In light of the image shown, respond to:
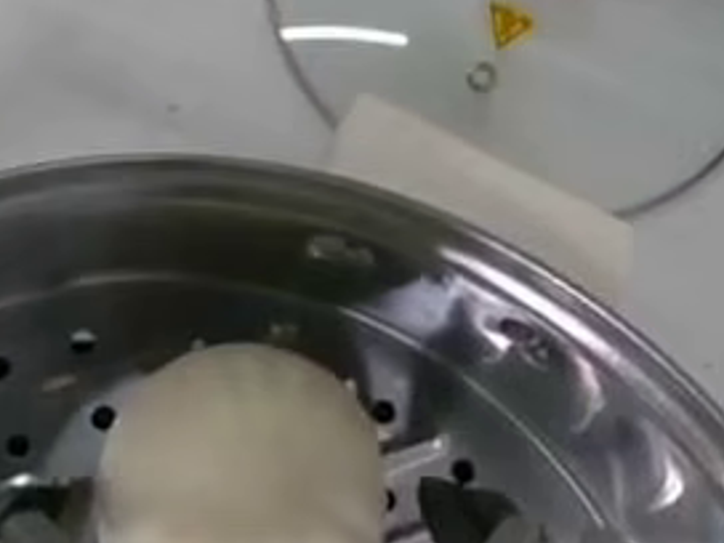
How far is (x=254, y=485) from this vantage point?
227 millimetres

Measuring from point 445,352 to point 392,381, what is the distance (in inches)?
0.66

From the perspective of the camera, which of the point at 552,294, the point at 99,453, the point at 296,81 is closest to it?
the point at 552,294

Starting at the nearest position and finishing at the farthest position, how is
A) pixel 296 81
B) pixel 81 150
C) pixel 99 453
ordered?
1. pixel 99 453
2. pixel 81 150
3. pixel 296 81

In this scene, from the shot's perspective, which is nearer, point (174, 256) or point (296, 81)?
point (174, 256)

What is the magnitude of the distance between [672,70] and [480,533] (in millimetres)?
387

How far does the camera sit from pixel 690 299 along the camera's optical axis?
48.2 centimetres

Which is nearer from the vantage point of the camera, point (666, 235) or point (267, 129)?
point (267, 129)

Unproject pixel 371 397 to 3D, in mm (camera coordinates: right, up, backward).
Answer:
(2, -36, -252)

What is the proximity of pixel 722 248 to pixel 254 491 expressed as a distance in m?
0.350

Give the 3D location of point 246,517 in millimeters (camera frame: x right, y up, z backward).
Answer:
(-30, -63, -224)

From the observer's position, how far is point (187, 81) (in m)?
0.449

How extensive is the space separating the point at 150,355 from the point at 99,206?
0.065m

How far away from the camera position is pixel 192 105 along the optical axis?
1.459 ft

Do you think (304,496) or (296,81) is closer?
(304,496)

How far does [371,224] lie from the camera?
205mm

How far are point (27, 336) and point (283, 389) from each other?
73 millimetres

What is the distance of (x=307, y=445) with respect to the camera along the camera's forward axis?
23.5cm

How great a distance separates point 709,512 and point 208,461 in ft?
0.386

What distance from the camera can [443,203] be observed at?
0.224 m

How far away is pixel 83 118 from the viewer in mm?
430

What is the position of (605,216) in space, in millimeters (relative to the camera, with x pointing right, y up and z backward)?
(61, 14, -240)

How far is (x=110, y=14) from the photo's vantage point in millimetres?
452
